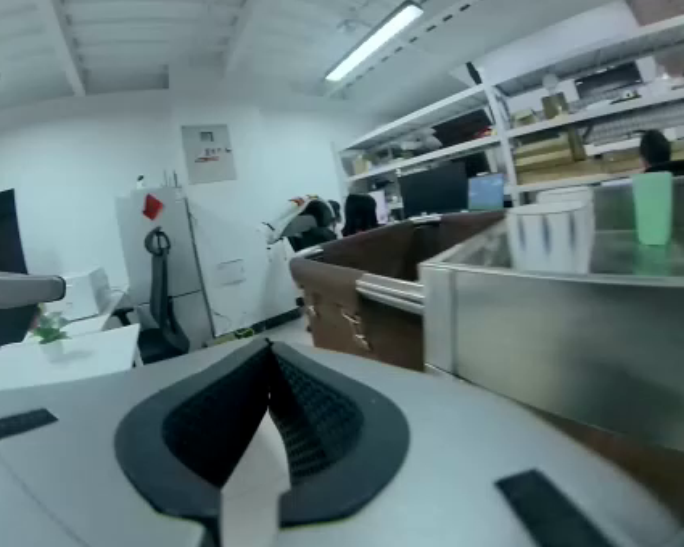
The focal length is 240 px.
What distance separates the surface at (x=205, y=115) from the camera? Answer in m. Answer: 1.72
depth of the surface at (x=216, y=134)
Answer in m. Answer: 1.81
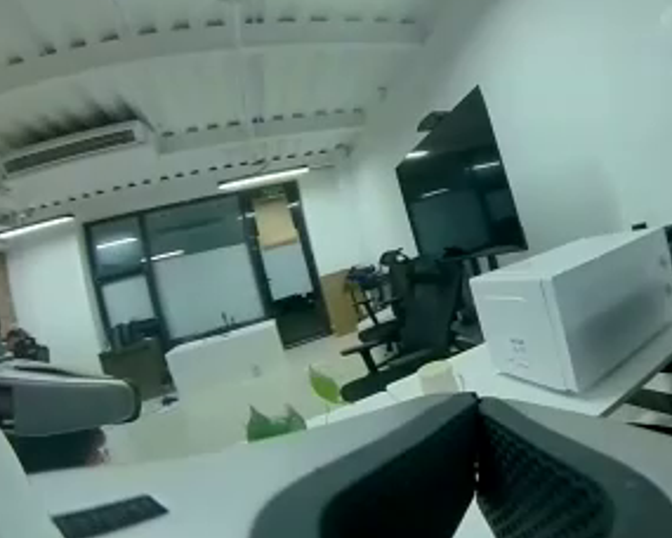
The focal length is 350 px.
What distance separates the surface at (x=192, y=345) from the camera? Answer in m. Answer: 4.89
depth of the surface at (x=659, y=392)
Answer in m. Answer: 1.13
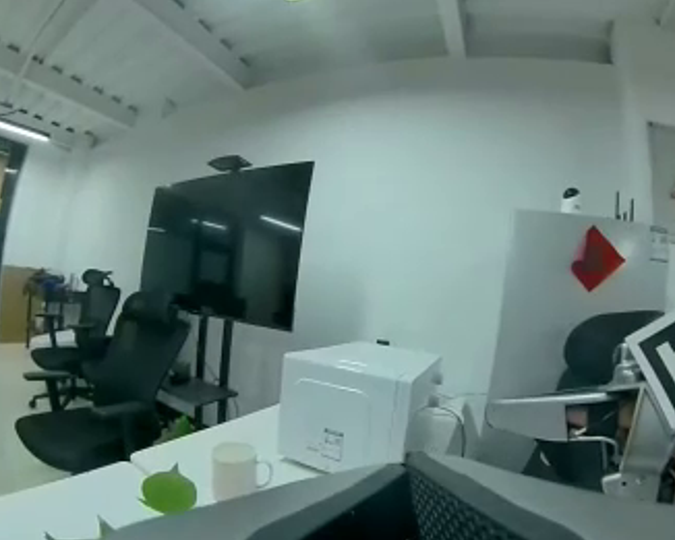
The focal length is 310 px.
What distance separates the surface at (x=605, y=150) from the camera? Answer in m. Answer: 1.18
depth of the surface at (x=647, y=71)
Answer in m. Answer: 0.95
